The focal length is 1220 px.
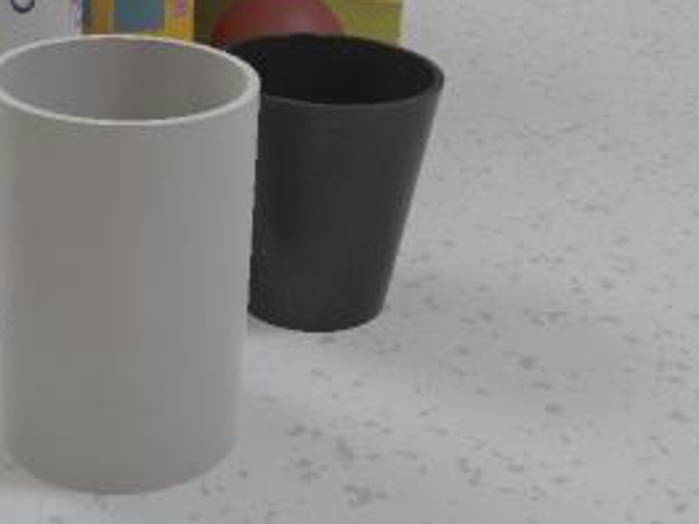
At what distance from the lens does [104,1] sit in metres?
0.482

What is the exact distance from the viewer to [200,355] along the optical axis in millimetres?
323

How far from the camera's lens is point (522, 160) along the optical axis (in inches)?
22.50

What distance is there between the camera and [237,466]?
1.139 feet

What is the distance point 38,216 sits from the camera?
0.297 m

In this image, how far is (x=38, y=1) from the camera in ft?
1.352

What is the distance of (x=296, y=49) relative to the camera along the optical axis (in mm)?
433

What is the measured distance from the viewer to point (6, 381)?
0.331 metres

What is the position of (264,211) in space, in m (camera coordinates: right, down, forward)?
(-0.027, -0.016, 0.394)

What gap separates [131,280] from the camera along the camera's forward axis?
0.302 meters
